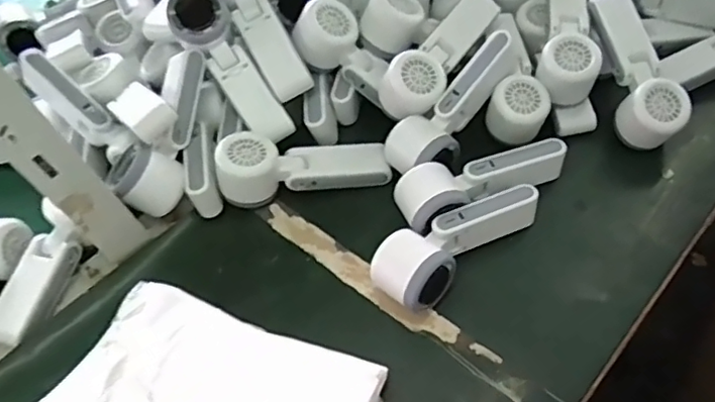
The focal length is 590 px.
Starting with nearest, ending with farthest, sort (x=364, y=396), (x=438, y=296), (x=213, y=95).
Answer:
(x=364, y=396)
(x=438, y=296)
(x=213, y=95)

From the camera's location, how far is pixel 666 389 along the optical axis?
0.959m

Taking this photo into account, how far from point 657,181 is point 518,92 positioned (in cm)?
16.9

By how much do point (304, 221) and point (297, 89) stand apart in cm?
13.6

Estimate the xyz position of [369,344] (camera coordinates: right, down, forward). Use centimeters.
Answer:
(1.1, 12.6, 50.8)

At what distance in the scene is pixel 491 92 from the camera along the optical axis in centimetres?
58.4

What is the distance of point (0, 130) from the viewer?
451 millimetres

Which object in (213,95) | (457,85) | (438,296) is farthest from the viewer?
(213,95)

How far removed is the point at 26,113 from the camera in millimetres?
464

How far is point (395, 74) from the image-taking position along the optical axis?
0.571m

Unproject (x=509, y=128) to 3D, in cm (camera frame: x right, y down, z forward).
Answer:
(15.4, -7.2, 58.4)

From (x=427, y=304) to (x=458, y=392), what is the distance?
0.077 metres

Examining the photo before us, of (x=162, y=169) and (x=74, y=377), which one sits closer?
(x=74, y=377)

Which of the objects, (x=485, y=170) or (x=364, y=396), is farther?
(x=485, y=170)

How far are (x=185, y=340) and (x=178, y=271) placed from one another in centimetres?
10.2

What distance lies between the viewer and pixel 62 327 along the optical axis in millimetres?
560

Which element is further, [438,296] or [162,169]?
[162,169]

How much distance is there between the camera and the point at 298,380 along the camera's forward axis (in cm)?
46.0

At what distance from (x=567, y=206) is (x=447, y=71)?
0.182m

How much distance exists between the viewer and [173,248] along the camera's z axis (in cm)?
58.4

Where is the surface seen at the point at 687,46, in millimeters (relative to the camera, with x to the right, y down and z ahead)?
(363, -170, 623)

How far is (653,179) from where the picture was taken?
1.887ft

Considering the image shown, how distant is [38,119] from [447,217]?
0.325 m
